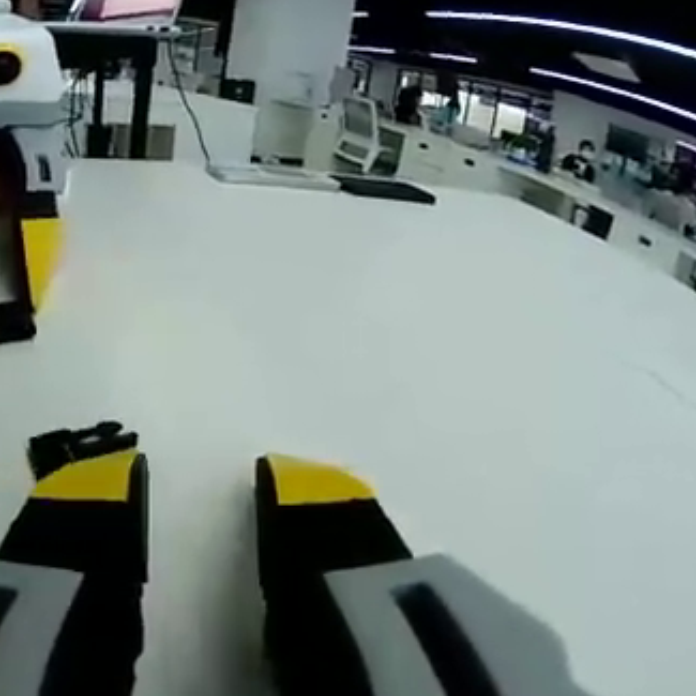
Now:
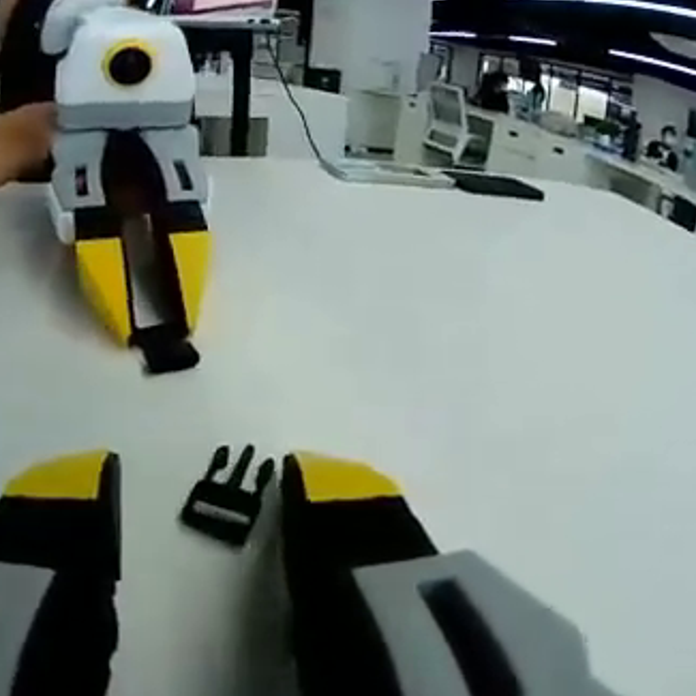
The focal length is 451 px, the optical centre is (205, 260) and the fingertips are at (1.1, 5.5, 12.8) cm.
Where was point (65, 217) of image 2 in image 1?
out of view
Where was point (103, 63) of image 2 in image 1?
out of view
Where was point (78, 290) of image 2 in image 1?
out of view
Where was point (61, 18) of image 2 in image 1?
out of view
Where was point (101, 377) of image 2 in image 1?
out of view
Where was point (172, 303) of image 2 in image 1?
[21, 282]
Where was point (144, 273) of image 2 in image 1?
[0, 255]
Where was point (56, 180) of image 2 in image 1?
out of view
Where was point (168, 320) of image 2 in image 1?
[17, 298]
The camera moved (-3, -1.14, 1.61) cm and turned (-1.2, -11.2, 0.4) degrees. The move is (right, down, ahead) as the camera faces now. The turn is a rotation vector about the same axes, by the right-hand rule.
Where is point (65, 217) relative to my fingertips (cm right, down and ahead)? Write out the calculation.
In image 1: out of view, so can't triangulate
Depth ≈ 20.4 cm
Right of the camera ≈ -6.6 cm
Down from the camera ≈ -2.0 cm
From the fingertips = (right, down, depth) - fingertips = (-6.6, -2.0, 20.4) - (1.1, 5.5, 12.8) = (-7.7, -7.5, 7.6) cm
Between the fingers? no
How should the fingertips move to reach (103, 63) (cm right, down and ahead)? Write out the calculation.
In image 1: out of view, so can't triangulate
Depth ≈ 20.9 cm
Right of the camera ≈ -5.2 cm
Down from the camera ≈ -10.0 cm
From the fingertips = (right, down, depth) - fingertips = (-5.2, -10.0, 20.9) - (1.1, 5.5, 12.8) = (-6.3, -15.5, 8.1) cm
Between the fingers? no
